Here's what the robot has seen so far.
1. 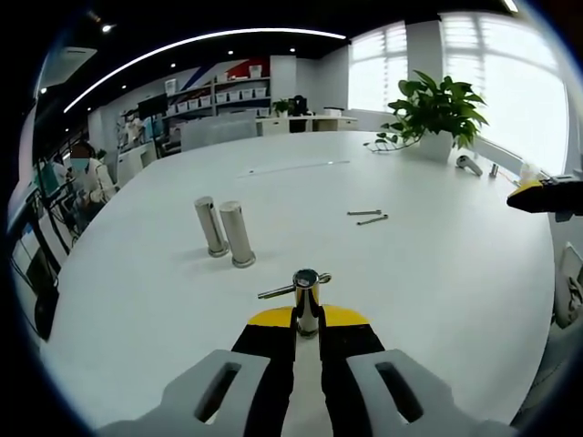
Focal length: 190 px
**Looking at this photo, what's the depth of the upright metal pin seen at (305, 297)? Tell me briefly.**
102 millimeters.

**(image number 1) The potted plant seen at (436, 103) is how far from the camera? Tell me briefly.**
About 445 millimeters from the camera.

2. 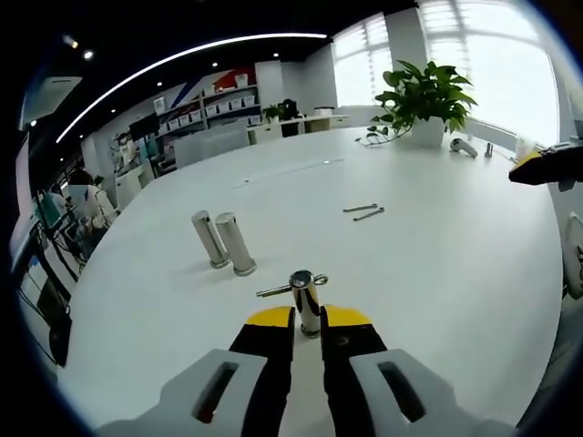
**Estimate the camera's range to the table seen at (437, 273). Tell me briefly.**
Roughly 153 millimeters from the viewpoint.

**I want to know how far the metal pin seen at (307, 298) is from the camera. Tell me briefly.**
101 millimeters.

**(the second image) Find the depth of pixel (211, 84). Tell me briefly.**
Looks like 3600 millimeters.

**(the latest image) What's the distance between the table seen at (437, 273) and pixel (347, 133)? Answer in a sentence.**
I'd say 908 millimeters.

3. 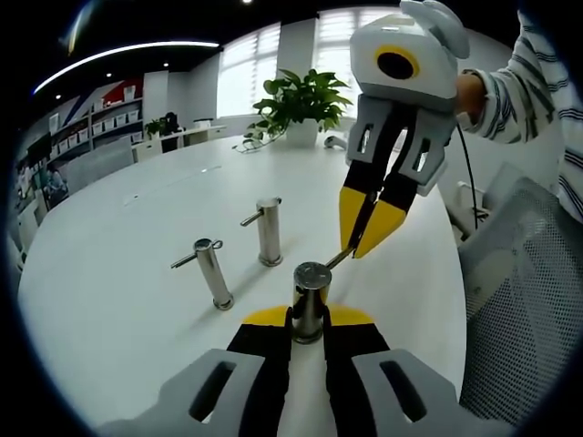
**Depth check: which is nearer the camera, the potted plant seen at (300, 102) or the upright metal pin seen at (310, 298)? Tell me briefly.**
The upright metal pin, it seems.

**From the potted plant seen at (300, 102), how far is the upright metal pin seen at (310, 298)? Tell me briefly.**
Around 729 millimeters, point to point.

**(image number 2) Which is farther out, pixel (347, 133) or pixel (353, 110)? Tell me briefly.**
Farther: pixel (353, 110)

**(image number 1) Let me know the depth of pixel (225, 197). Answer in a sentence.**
It's about 323 millimeters away.

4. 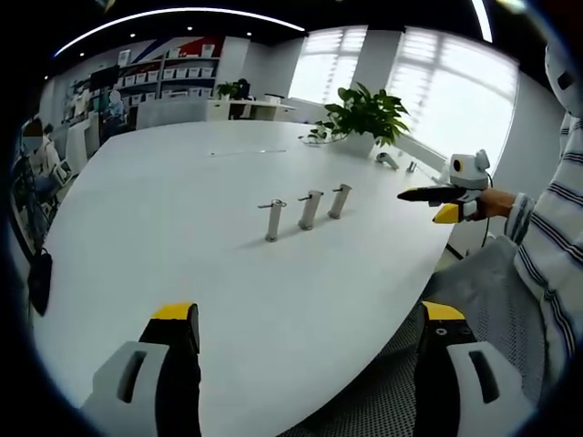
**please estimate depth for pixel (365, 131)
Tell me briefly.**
754 millimeters or so.

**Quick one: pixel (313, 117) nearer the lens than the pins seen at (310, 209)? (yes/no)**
No.

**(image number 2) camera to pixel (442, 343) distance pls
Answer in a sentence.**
The depth is 96 millimeters.

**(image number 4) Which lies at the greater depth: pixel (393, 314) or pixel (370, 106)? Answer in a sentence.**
The farther one is pixel (370, 106).

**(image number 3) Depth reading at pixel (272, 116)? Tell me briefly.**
Around 701 millimeters.

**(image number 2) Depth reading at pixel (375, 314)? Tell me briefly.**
Looks like 135 millimeters.

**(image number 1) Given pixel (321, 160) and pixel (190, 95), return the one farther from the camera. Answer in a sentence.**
I think pixel (190, 95).

